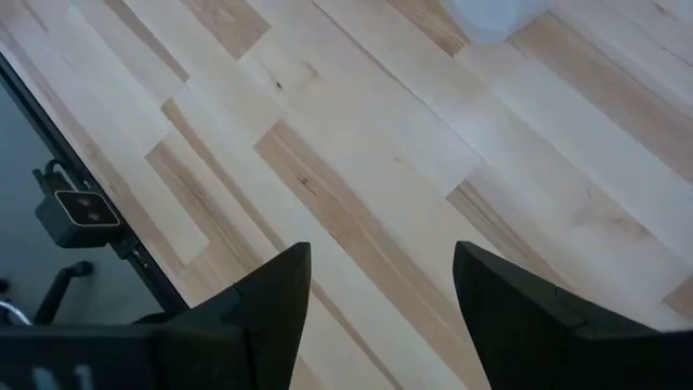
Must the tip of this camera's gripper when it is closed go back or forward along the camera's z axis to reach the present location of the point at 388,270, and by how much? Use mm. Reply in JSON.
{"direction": "forward", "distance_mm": 182}

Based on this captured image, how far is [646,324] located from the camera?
9.98 inches

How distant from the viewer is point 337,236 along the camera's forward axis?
302 millimetres

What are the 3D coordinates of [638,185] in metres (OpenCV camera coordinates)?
(0.219, -0.009, 0.264)

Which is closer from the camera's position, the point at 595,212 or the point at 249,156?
the point at 595,212

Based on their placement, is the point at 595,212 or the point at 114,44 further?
the point at 114,44

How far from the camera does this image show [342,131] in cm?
31.1

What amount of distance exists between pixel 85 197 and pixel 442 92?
33.3 centimetres

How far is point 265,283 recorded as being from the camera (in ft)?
0.254

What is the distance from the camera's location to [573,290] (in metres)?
0.265

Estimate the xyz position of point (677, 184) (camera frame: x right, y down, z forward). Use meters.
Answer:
(0.244, -0.010, 0.260)

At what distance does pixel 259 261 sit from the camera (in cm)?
31.2

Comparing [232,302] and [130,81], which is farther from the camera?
[130,81]

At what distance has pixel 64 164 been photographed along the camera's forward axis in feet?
1.178

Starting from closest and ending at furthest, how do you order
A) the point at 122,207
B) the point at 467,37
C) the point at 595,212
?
the point at 595,212 → the point at 467,37 → the point at 122,207

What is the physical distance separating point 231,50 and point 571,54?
0.302m

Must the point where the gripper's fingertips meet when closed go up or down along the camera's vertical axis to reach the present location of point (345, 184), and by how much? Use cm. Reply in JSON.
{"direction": "up", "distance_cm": 3.0}

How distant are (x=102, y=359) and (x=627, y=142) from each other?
339 mm

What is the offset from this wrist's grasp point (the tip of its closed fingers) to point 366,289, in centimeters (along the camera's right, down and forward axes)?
(0.3, 5.8, 18.3)

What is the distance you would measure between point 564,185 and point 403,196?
0.125 m

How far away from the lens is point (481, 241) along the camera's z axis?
0.280 metres

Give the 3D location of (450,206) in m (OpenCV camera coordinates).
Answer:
(0.083, 0.007, 0.288)

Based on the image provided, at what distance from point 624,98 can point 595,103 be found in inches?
0.84

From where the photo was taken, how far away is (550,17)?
29.0 cm

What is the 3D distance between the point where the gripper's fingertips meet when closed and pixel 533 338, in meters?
0.051

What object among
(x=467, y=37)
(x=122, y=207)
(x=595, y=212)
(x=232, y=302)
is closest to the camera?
(x=232, y=302)

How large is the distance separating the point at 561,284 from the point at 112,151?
0.425 meters
